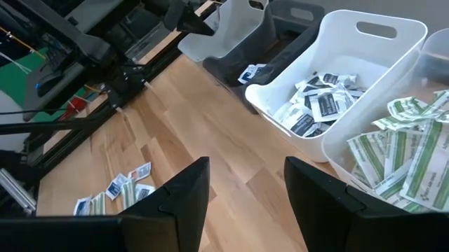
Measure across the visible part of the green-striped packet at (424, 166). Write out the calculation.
Real size ≈ 6.8 cm
Edges: (424, 132), (424, 206)
Size in the image = 206 − 132 = 74 px
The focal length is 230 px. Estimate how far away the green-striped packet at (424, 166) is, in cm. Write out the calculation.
Depth = focal length × real size / size in the image = 230 × 6.8 / 74 = 21.1 cm
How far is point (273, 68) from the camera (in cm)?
34.2
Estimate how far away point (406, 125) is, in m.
0.223
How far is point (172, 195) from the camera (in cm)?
6.7
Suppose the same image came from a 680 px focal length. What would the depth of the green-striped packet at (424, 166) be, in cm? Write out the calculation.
Depth = focal length × real size / size in the image = 680 × 6.8 / 74 = 62.5 cm
